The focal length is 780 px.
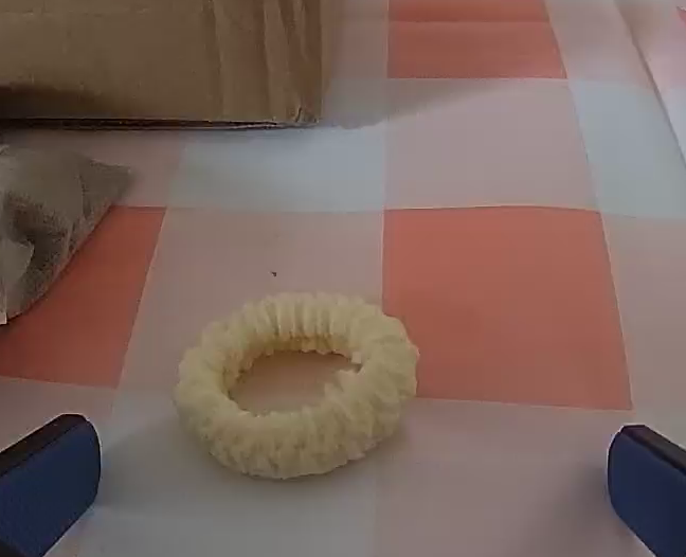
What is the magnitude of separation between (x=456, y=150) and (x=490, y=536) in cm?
10.8

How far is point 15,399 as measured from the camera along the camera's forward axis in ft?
0.520

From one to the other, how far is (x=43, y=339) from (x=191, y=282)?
0.121ft

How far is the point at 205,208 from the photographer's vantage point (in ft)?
0.647

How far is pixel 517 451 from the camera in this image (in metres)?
0.151

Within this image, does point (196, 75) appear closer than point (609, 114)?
Yes

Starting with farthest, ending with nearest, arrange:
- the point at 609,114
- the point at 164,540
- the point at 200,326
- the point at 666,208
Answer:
the point at 609,114, the point at 666,208, the point at 200,326, the point at 164,540

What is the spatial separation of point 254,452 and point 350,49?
14.5 centimetres

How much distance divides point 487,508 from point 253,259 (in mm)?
81

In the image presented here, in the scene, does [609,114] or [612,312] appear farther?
[609,114]

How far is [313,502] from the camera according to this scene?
14.4 cm

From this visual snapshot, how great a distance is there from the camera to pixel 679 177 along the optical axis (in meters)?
0.203

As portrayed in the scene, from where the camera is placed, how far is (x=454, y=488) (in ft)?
0.479

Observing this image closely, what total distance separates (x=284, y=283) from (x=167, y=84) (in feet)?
0.216

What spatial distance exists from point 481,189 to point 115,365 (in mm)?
101

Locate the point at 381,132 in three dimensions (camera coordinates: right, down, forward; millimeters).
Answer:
(11, -40, 216)

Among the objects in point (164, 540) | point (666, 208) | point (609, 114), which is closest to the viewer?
point (164, 540)

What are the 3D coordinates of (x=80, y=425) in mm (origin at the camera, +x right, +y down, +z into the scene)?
(-46, 26, 132)

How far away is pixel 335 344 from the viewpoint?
159mm

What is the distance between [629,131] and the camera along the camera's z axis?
21.6 centimetres

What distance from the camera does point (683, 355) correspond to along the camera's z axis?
16.5cm

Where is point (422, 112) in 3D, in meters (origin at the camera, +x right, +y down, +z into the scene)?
(0.023, -0.047, 0.221)

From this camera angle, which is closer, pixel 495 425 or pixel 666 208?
pixel 495 425
